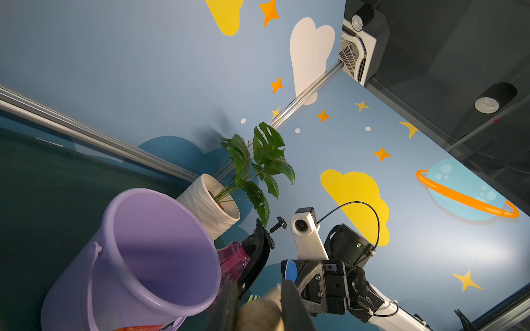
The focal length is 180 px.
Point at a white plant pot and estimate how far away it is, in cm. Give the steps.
Position in the image: (216, 219)
Endpoints: (191, 183), (230, 226)
Size in the image = sqrt((230 - 191)^2 + (226 - 183)^2) = 58 px
Physical size: about 17.6 cm
Depth = focal length * physical size / size in the image = 180 * 17.6 / 58 = 54.6 cm
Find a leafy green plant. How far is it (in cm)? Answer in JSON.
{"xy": [267, 163], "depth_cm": 61.8}
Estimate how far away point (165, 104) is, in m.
0.527
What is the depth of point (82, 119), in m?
0.437
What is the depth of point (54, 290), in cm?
23.3
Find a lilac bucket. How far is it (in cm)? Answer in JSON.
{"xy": [150, 240], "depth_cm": 35.4}
